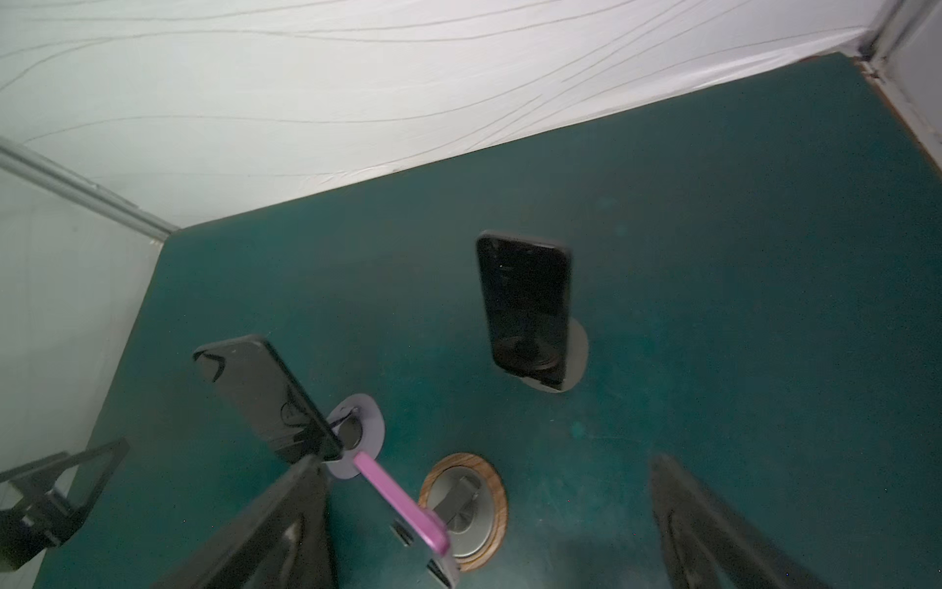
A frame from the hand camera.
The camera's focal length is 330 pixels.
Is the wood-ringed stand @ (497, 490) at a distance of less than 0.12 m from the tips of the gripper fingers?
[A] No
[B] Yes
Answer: A
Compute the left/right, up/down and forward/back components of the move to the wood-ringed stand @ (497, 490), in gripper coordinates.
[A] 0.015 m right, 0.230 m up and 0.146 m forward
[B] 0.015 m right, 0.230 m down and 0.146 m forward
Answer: B
